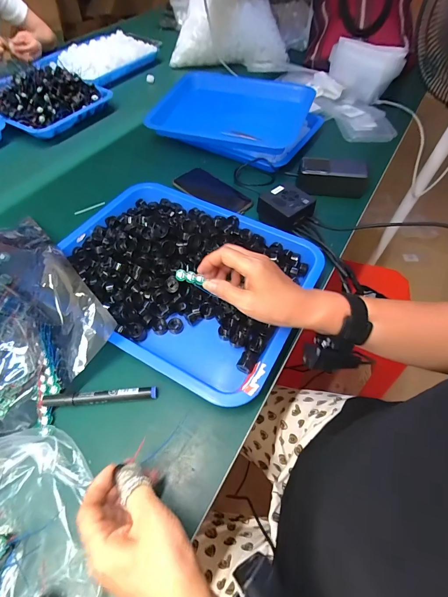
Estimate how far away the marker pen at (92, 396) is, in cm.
37.4
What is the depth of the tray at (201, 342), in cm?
46.6
